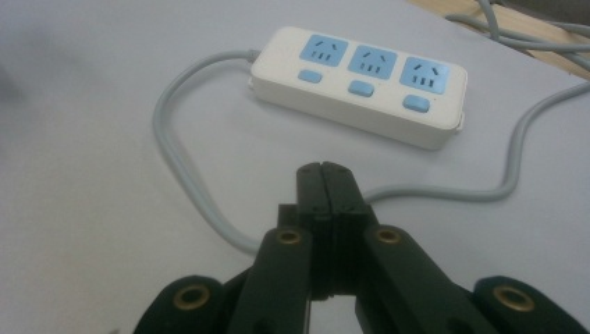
I need the length of the white power strip. (in millimeters) Answer in a sentence.
My estimate is 165 mm.
